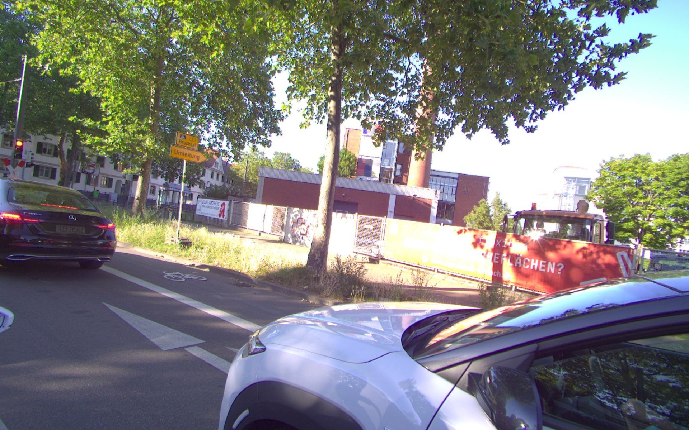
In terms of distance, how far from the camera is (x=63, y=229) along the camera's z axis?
553 cm

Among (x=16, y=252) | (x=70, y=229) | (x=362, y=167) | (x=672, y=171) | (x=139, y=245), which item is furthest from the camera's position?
(x=362, y=167)

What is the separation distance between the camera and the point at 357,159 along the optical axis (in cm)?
6310

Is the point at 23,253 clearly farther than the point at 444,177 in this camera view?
No

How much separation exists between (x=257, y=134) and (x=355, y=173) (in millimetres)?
33223

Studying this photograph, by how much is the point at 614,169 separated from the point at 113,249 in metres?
30.5

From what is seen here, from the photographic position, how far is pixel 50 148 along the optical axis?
48.0 metres

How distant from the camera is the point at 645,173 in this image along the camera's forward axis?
2401 cm

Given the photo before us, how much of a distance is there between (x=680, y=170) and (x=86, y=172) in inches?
2655

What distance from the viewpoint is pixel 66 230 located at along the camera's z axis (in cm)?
558

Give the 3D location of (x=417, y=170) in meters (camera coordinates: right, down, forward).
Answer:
(11.04, -8.08, 54.48)

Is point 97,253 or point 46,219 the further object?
point 97,253

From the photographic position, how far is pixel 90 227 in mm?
5851

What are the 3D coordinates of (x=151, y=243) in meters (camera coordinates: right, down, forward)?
(-5.98, 0.57, 10.87)

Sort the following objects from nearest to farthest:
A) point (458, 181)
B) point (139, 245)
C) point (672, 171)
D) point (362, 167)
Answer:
point (139, 245) < point (672, 171) < point (362, 167) < point (458, 181)

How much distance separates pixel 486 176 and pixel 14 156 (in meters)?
68.5

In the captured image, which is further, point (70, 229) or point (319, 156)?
point (319, 156)

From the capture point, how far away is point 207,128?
2151 cm

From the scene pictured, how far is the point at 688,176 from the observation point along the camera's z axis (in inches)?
891

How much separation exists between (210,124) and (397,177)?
46.7 m

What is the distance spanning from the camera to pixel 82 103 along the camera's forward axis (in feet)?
94.6

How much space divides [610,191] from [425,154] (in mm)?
21889

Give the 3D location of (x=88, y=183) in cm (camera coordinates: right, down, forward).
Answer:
(-3881, -593, 5335)
